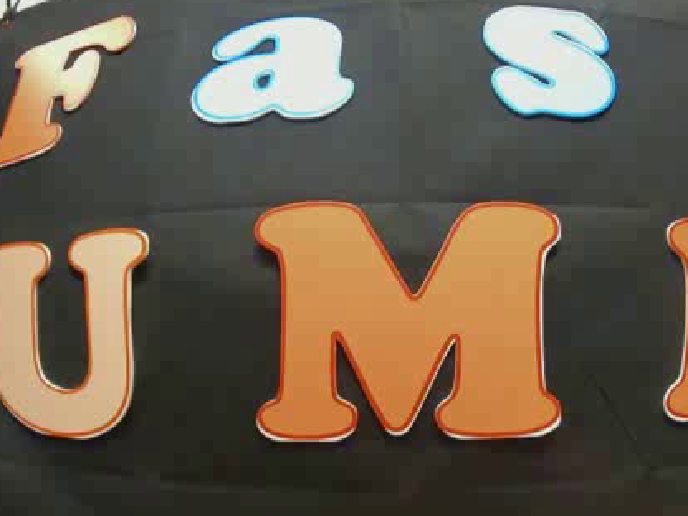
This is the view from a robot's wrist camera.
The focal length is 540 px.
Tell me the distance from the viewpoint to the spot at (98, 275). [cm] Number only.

69.0

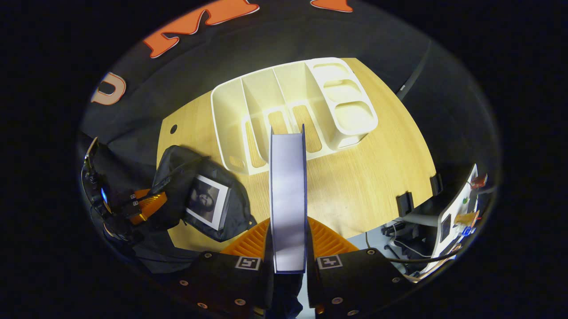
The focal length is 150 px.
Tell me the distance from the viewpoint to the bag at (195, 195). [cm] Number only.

38.4

